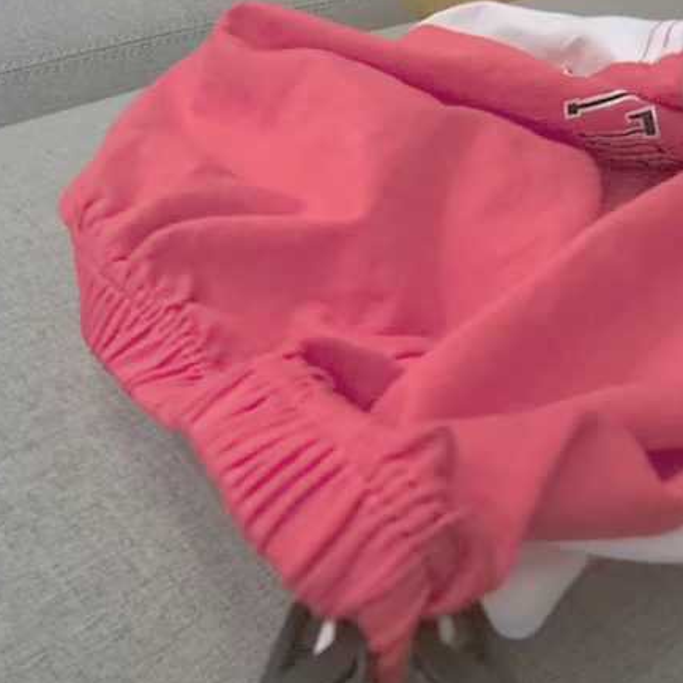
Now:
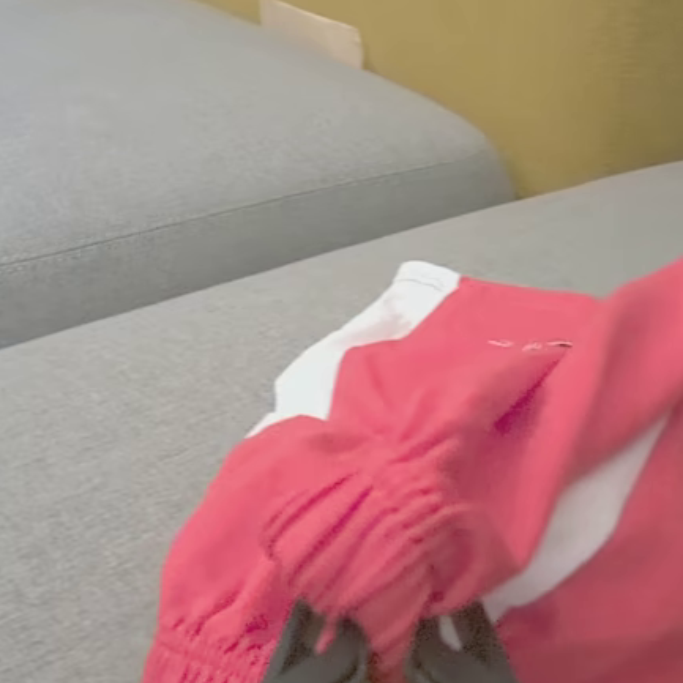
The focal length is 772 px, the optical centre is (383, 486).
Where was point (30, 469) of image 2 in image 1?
out of view
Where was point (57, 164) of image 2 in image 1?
out of view
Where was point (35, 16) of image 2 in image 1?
out of view
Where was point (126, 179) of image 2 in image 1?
out of view
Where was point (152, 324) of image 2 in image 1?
out of view
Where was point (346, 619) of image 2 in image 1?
on the gripper
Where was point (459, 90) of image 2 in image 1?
out of view
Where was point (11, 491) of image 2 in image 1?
out of view
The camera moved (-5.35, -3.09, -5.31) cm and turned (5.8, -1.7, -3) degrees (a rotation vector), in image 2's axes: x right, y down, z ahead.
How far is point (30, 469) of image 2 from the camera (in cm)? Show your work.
Same point in image 1: out of view, so can't triangulate
Estimated depth ≈ 27.1 cm
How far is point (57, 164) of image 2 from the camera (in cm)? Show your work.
Same point in image 1: out of view, so can't triangulate
Estimated depth ≈ 55.6 cm
